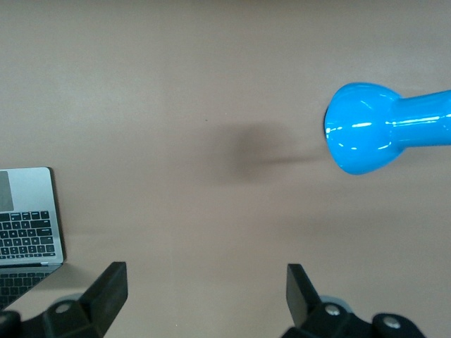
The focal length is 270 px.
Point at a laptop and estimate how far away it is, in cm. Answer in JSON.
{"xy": [32, 253], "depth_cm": 57.8}
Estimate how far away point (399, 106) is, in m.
0.289
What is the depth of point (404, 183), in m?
0.581
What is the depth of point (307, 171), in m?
0.573
